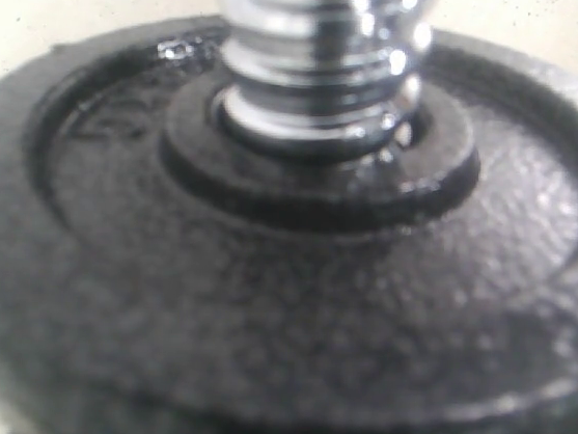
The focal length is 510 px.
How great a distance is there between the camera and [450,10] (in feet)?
0.858

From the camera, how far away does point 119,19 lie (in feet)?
0.977

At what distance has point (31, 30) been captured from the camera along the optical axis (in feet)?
1.009

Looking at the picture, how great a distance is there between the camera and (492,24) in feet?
0.843

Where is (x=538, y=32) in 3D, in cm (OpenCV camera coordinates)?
(12.4, -9.2, 25.3)

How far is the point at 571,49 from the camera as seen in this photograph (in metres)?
0.250

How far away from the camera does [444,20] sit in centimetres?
26.2

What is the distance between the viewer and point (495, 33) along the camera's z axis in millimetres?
258

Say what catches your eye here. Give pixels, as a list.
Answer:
- threaded bar [321,52]

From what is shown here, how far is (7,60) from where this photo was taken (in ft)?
1.008
